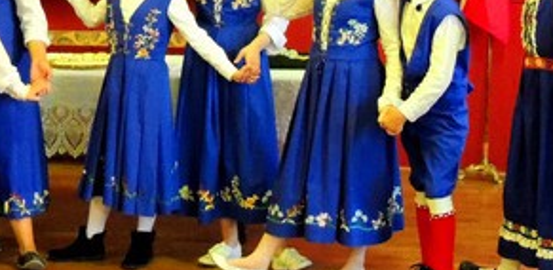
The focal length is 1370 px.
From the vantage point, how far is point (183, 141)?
4.91 m

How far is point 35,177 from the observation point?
4827 millimetres

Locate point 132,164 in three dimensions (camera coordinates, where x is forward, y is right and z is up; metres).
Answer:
(4.79, -0.51, -0.10)

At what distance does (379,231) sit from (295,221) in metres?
0.28

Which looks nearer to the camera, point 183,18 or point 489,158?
point 183,18

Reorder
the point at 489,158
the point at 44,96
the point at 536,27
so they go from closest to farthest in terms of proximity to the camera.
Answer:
1. the point at 536,27
2. the point at 44,96
3. the point at 489,158

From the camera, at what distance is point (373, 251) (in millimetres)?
5266

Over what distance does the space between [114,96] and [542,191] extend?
1513 mm

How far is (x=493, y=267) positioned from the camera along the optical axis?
505cm

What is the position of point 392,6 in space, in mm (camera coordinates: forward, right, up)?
(4449, 373, 414)

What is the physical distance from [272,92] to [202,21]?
0.38m

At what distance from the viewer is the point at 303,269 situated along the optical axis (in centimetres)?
496

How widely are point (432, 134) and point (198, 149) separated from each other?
0.91 m

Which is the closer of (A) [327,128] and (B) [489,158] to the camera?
(A) [327,128]

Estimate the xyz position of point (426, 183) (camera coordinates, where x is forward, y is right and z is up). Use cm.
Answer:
(444, 48, -15)

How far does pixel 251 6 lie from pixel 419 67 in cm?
72

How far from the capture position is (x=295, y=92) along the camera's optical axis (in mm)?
5163

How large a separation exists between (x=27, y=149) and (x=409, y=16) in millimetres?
1423

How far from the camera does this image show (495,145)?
711 centimetres

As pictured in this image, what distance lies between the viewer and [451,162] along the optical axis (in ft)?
14.5

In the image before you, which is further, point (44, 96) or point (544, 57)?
point (44, 96)

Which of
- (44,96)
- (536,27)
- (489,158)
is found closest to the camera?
(536,27)

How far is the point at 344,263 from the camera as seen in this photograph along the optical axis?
5042 mm
